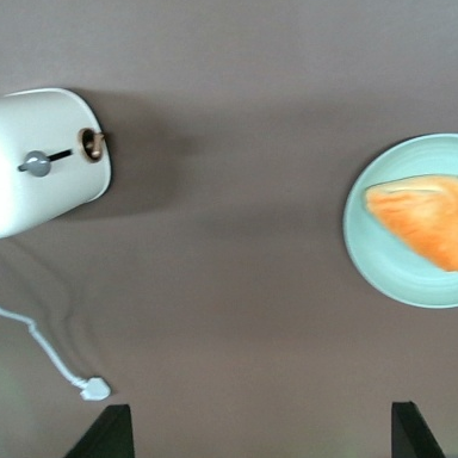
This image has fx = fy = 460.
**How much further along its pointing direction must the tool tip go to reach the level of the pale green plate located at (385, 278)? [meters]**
0.380 meters.

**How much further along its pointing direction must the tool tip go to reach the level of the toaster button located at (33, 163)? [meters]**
0.272 meters.

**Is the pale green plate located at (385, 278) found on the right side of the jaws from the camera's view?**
Yes.

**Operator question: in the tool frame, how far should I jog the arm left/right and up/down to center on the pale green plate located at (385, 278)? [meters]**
Right 0.113 meters / down 0.037 meters.

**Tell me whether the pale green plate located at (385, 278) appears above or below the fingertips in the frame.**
Above.

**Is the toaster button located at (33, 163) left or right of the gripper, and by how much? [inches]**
Left 9.0 inches.

